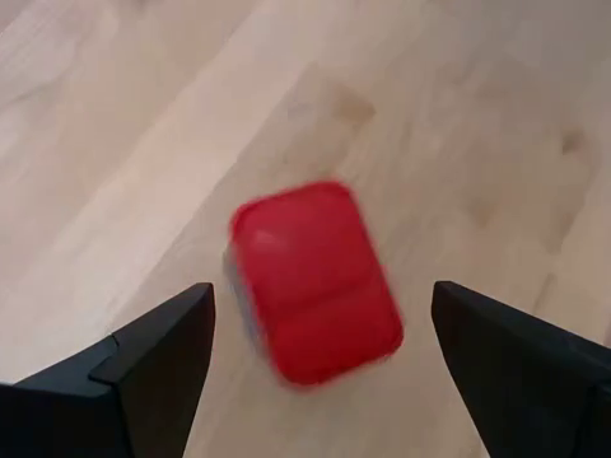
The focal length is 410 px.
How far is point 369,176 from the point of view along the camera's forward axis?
24.1 cm

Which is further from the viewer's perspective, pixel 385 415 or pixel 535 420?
pixel 385 415

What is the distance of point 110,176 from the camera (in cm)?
20.7

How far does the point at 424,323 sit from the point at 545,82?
18.5cm

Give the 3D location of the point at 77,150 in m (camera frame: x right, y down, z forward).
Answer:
(-0.118, -0.041, 0.206)

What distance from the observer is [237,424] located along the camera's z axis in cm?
19.8

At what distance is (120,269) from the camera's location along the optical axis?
20.0 cm

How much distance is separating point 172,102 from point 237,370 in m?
0.15

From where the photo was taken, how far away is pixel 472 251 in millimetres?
246

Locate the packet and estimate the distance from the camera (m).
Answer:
[315,280], 0.137 m

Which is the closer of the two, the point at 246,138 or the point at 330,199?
the point at 330,199

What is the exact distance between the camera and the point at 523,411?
0.242 ft

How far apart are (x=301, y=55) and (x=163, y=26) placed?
0.08m

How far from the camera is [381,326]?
14.0 cm

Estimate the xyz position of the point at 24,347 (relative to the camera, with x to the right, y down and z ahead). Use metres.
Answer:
(-0.131, 0.056, 0.183)

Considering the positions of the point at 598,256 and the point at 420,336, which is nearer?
the point at 420,336

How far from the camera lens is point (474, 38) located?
277 mm

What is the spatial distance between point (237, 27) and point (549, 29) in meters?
0.21
